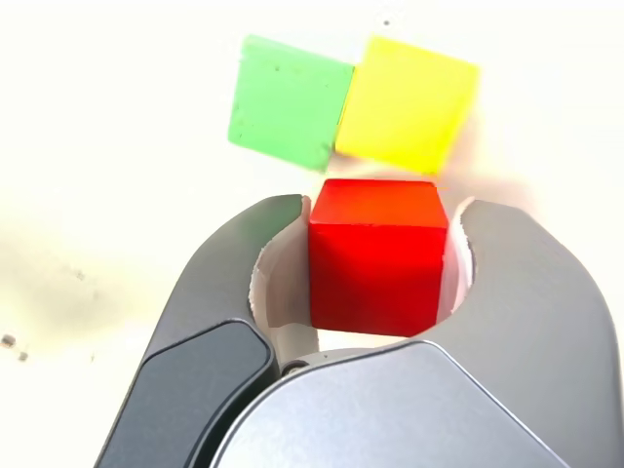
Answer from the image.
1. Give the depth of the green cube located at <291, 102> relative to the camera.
From the lens, the green cube located at <291, 102> is about 13.9cm away.
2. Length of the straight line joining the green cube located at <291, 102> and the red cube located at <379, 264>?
From the green cube located at <291, 102> to the red cube located at <379, 264> it is 7.1cm.
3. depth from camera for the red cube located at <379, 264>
Seen from the camera, the red cube located at <379, 264> lies at a depth of 10.5cm.
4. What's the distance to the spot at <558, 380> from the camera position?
The camera is separated from the spot at <558, 380> by 5.6cm.
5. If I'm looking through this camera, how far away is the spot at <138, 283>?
The distance from the camera to the spot at <138, 283> is 24.0cm.
